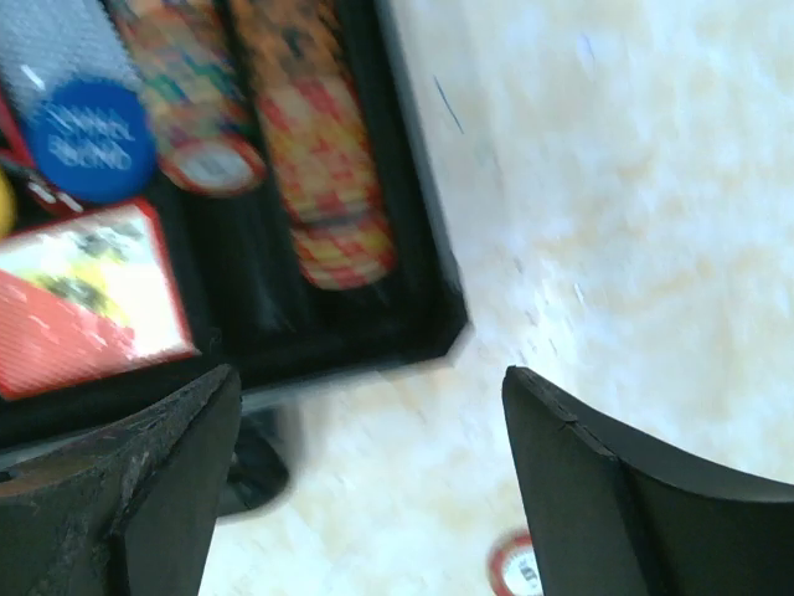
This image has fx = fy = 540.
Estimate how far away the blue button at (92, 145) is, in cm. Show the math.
Actual size ≈ 5.0 cm
Opposite edges: (72, 81), (111, 202)
Size in pixels = √((111 − 72)² + (202 − 81)²) = 127 px
Distance = focal length × actual size / size in pixels = 540 × 5.0 / 127 = 21.3 cm
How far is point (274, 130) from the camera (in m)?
0.204
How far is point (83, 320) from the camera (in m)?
0.228
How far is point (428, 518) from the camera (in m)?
0.261
